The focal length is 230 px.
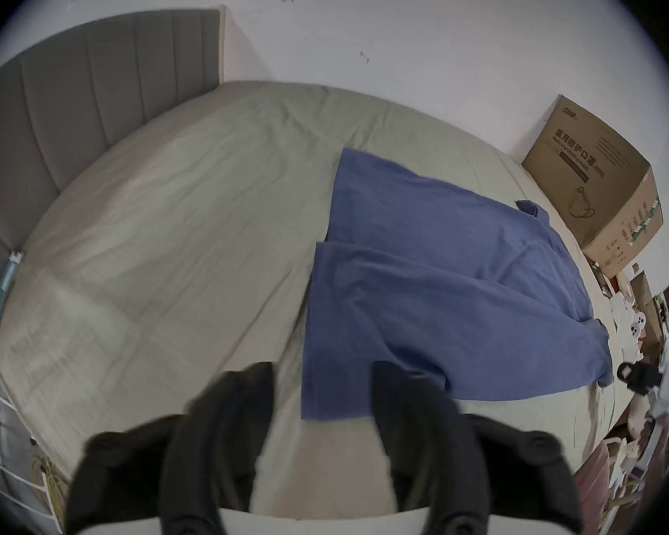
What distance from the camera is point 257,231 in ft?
0.70

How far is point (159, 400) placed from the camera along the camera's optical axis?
10.7 cm

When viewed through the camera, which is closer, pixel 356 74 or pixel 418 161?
pixel 418 161

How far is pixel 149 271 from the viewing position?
163mm

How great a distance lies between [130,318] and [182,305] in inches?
2.11

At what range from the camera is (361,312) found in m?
0.17

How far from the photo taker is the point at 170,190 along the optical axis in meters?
0.23

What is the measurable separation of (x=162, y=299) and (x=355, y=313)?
0.16m

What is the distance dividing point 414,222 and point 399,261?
94mm

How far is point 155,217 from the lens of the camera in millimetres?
199

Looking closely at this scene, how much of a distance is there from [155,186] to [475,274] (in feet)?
1.41

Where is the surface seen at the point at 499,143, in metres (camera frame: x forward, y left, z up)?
(0.805, -0.812, 0.603)

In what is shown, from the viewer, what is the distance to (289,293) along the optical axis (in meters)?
0.18

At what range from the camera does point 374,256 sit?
7.98 inches

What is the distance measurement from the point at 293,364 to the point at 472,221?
1.078 feet

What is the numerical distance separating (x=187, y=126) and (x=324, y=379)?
1.720 feet

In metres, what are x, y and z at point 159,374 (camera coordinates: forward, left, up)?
(0.118, 0.126, -0.078)

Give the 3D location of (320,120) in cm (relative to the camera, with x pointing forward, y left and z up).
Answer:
(42.6, 2.7, 32.1)

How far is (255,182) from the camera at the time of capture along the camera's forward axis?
0.847 ft

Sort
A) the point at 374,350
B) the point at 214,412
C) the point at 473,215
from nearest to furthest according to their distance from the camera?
the point at 214,412
the point at 374,350
the point at 473,215

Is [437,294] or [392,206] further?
[392,206]

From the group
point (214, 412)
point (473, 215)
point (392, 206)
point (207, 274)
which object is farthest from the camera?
point (473, 215)

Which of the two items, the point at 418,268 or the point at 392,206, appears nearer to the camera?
the point at 418,268
